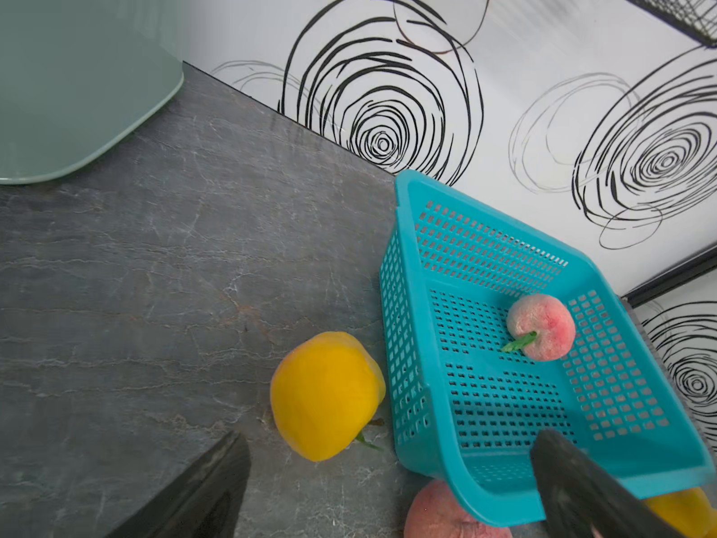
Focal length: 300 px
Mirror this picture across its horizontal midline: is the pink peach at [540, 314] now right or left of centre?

Right

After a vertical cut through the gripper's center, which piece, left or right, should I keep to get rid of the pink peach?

Left

